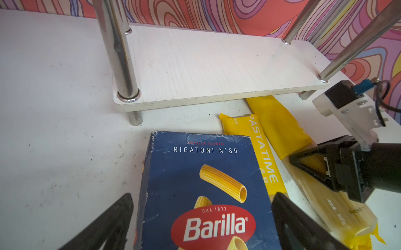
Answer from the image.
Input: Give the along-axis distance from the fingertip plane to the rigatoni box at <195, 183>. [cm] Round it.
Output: 5 cm.
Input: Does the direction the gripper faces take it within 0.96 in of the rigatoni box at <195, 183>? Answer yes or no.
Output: No.
